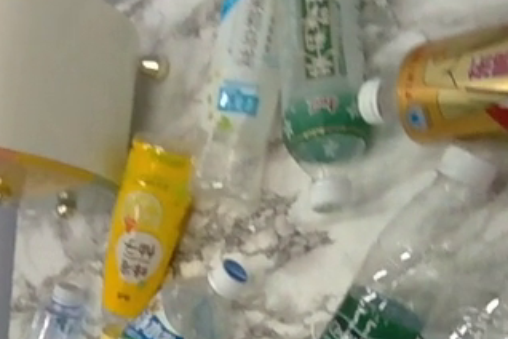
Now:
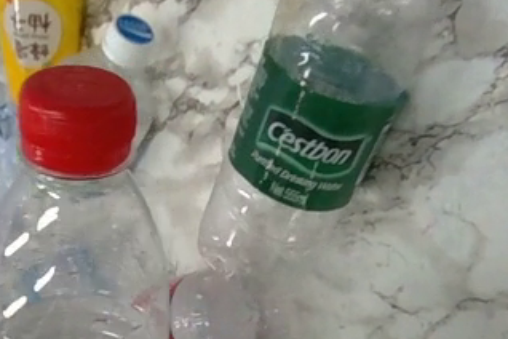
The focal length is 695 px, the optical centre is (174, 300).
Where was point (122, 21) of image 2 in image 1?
[227, 264]
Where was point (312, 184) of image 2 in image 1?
out of view
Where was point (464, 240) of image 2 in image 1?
out of view
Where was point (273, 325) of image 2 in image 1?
out of view
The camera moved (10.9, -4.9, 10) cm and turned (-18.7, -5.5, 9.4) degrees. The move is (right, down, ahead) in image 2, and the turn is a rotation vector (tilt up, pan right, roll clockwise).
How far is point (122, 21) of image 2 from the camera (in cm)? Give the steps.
Match in image 1: (227, 264)
Lens distortion: small
Corrected for the turn = (227, 264) rotated by (18.7, 5.5, -9.4) degrees = (275, 8)
Shift in x = 275 − 122 = 153 px
Pixels from centre = 275 − 174 = 101 px
Depth = (focal length × move right − pixels from centre × move ahead) ÷ shift = (695 × 10.9 − 101 × 10) ÷ 153 = (7575.5 − 1010) ÷ 153 = 6565.5 ÷ 153 = 42.9 cm
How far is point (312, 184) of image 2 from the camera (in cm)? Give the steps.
Match in image 1: out of view, so can't triangulate
Estimated depth ≈ 31.7 cm
